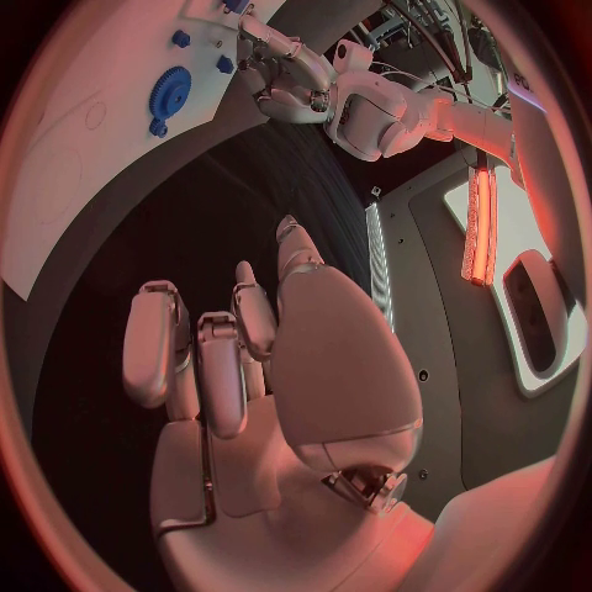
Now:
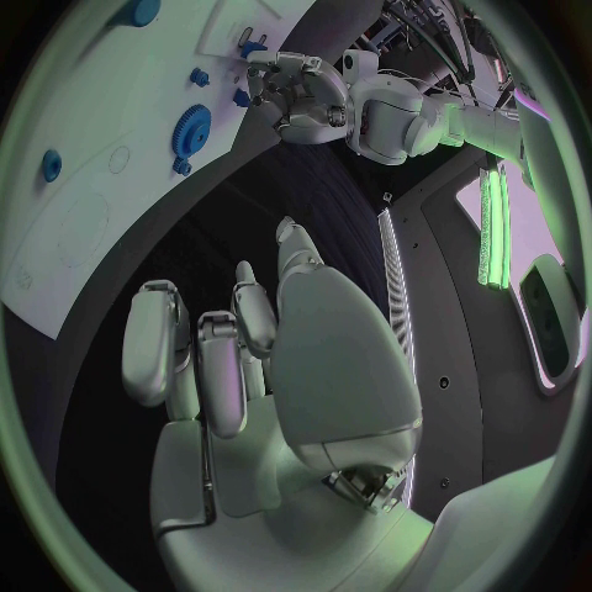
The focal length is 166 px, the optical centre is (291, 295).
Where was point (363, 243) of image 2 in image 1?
[348, 233]
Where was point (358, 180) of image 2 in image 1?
[348, 172]
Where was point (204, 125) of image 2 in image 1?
[182, 86]
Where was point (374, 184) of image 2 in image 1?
[363, 176]
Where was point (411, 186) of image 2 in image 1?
[400, 183]
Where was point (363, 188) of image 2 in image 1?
[352, 179]
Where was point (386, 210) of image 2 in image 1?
[374, 204]
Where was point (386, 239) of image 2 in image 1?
[372, 233]
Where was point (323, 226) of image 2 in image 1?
[309, 211]
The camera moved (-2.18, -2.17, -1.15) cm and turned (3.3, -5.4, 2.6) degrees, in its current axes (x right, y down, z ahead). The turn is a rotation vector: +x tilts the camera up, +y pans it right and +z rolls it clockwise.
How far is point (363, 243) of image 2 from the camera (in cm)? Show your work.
In image 1: (348, 233)
Lens distortion: too large to triangulate
Depth ≈ 173.2 cm
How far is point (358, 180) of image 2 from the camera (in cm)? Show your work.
In image 1: (348, 172)
Lens distortion: too large to triangulate
Depth ≈ 263.0 cm
